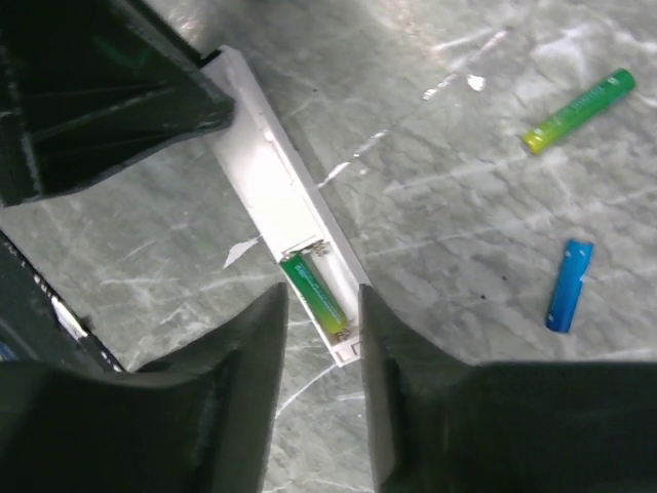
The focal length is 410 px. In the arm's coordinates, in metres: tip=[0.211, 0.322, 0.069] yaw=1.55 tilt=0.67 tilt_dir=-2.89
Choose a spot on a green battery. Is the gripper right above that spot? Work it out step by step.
Green battery: at (617, 84)
Going straight down, the gripper lands at: (340, 268)
Offset right in the picture ≈ 0.105 m
Offset up in the picture ≈ 0.076 m
Picture right, in the arm's axes = (cos(yaw), sin(yaw)) = (cos(1.55), sin(1.55)) = (0.021, 1.000)
Picture up, in the arm's axes = (-sin(yaw), cos(yaw)) = (-1.000, 0.021)
Move = offset right * picture right + offset up * picture up = 0.105 * (0.021, 1.000) + 0.076 * (-1.000, 0.021) = (-0.074, 0.107) m
Goal = tip + move = (0.211, 0.322) + (-0.074, 0.107) = (0.137, 0.429) m
Length of the move = sqrt((-0.074)^2 + 0.107^2) = 0.130 m
Lined up (within 0.02 m)? 0.130 >= 0.02, so no
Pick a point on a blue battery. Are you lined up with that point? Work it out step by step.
Blue battery: at (578, 254)
Going straight down, the gripper lands at: (340, 268)
Offset right in the picture ≈ 0.101 m
Offset up in the picture ≈ 0.008 m
Picture right, in the arm's axes = (cos(yaw), sin(yaw)) = (cos(1.55), sin(1.55)) = (0.021, 1.000)
Picture up, in the arm's axes = (-sin(yaw), cos(yaw)) = (-1.000, 0.021)
Move = offset right * picture right + offset up * picture up = 0.101 * (0.021, 1.000) + 0.008 * (-1.000, 0.021) = (-0.006, 0.101) m
Goal = tip + move = (0.211, 0.322) + (-0.006, 0.101) = (0.205, 0.423) m
Length of the move = sqrt((-0.006)^2 + 0.101^2) = 0.101 m
Lined up (within 0.02 m)? 0.101 >= 0.02, so no
